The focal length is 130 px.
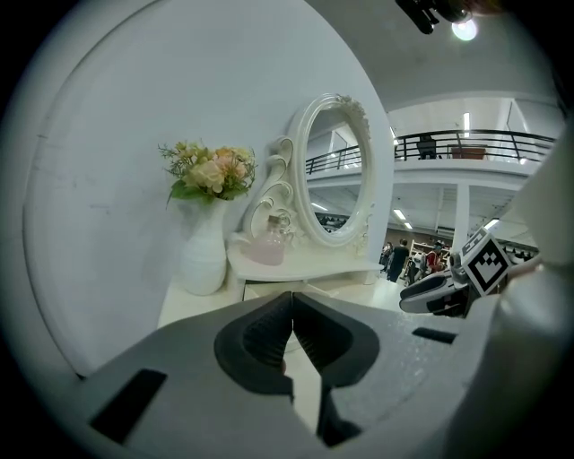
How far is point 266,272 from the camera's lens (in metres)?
0.234

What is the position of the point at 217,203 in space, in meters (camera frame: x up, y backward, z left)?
(0.046, -0.238, 0.134)

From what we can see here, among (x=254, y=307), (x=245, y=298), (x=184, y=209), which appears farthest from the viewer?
(x=184, y=209)

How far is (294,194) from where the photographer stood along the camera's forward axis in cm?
37.9

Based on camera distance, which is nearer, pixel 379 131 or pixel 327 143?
pixel 327 143

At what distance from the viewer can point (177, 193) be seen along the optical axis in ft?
0.624

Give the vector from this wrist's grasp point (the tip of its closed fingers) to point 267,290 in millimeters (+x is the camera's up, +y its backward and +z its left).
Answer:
(-72, -143, 48)

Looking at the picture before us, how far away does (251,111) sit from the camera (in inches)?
12.03

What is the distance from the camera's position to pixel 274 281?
0.876 ft

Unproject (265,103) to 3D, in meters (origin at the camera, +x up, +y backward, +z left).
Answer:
(0.377, -0.321, 0.067)

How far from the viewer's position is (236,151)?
25.1cm

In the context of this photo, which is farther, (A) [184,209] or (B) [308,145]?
(B) [308,145]

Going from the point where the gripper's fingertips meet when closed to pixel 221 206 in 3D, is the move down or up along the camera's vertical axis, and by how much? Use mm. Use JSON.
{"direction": "up", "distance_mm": 95}

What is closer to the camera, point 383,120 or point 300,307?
point 300,307

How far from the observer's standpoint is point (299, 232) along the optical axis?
16.52 inches

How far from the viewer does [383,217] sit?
88.2 cm

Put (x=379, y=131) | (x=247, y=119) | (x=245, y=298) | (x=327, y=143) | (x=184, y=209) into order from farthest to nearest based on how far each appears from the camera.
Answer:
(x=379, y=131)
(x=327, y=143)
(x=247, y=119)
(x=184, y=209)
(x=245, y=298)

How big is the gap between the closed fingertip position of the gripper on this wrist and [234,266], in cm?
16.2

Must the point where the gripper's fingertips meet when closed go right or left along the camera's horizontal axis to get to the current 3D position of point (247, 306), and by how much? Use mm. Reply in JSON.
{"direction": "left", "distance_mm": 33}

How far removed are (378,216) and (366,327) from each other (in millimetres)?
945

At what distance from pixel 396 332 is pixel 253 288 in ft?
0.773

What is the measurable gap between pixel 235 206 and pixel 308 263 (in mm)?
249

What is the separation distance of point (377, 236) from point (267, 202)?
83.8cm

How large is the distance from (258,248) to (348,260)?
0.444m

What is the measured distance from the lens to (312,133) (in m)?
0.441

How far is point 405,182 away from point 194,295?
358.3cm

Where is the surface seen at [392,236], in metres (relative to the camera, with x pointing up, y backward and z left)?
(-0.313, -4.397, -3.949)
